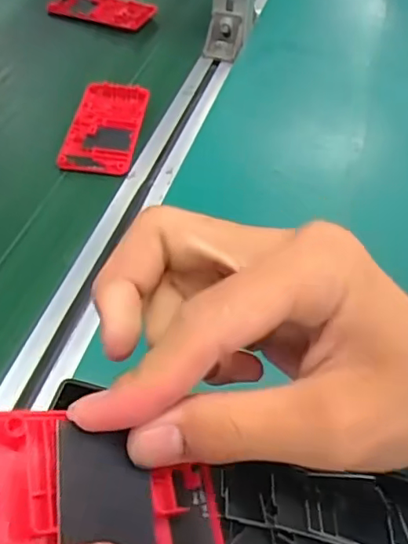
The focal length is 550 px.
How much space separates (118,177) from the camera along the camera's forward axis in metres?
0.471

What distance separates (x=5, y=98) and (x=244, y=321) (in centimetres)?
55.1

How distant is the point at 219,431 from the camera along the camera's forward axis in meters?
0.167

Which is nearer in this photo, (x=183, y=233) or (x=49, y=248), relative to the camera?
(x=183, y=233)

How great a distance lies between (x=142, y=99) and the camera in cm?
53.5

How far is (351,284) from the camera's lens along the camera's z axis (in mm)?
167

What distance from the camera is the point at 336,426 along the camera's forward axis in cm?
16.6

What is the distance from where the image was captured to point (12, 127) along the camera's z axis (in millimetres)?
634

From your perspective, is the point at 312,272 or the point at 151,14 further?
the point at 151,14

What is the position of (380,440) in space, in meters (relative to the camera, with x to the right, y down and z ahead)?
(0.054, 0.051, 0.170)

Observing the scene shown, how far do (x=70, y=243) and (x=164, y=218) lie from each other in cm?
24.6

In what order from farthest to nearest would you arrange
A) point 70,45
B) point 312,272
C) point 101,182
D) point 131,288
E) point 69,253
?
1. point 70,45
2. point 101,182
3. point 69,253
4. point 131,288
5. point 312,272

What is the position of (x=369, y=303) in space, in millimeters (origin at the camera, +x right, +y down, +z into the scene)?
(51, 10, 169)

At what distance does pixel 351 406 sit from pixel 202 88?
466mm

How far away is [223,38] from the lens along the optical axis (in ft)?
2.006

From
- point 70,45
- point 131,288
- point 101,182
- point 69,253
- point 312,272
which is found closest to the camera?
point 312,272

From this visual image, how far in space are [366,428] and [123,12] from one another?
61.9 centimetres

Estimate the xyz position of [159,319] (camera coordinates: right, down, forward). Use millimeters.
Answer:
(-16, 17, 204)

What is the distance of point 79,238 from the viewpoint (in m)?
0.431

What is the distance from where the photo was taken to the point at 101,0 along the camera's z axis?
65.9 cm

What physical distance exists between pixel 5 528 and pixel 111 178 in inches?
14.11

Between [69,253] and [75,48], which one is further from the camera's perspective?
[75,48]

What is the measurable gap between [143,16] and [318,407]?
23.18 inches
